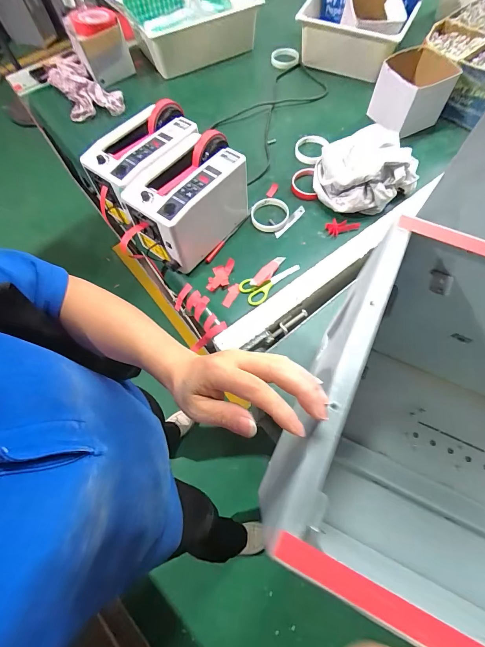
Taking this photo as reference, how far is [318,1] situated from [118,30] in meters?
0.590

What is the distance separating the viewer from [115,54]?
92.6cm

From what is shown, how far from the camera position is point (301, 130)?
0.809 m

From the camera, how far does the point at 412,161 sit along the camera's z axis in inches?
26.42

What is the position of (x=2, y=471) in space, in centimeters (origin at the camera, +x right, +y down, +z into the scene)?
(-15.2, 9.3, 19.4)

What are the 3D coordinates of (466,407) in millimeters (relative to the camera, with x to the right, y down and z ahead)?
(375, 140, 515)

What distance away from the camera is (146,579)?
3.573 ft

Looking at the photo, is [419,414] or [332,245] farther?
[332,245]

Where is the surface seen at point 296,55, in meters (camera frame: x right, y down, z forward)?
(0.160, -0.789, 0.906)

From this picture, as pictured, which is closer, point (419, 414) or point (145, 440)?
point (145, 440)

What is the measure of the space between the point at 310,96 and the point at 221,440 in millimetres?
1151

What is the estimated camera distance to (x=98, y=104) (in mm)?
868

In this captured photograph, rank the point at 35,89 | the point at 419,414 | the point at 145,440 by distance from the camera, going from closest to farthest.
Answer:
the point at 145,440 → the point at 419,414 → the point at 35,89

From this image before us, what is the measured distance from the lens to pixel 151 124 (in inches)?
24.91

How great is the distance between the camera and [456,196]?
0.492 metres

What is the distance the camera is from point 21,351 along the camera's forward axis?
24.9 centimetres

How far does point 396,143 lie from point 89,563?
32.93 inches

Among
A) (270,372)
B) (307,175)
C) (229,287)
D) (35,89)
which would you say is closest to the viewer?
(270,372)

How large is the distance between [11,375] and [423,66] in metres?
1.068

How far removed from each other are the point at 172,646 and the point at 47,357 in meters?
1.202

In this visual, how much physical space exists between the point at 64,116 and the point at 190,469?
48.33 inches

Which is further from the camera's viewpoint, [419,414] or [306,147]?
[306,147]

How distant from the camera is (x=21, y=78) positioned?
0.942m
